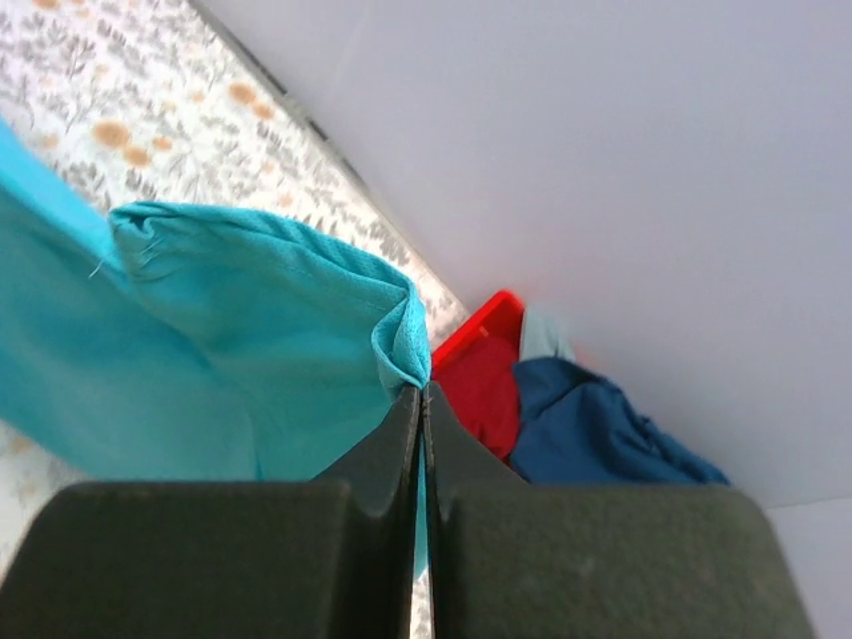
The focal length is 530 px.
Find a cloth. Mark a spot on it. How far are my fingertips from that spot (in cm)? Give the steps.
Where the fingertips would meet: pixel (421, 392), depth ≈ 14.9 cm
Cloth: pixel (477, 382), depth ≈ 66.1 cm
Ahead = object depth - fingertip depth = 66.1 - 14.9 = 51.2 cm
Right of the fingertips ≈ 6.5 cm
Down from the fingertips ≈ 5.3 cm
Total distance = sqrt(ahead^2 + right^2 + down^2) = sqrt(51.2^2 + 6.5^2 + 5.3^2) = 51.9 cm
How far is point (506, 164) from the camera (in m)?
0.641
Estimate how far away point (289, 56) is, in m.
0.770
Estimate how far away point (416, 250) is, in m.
0.796
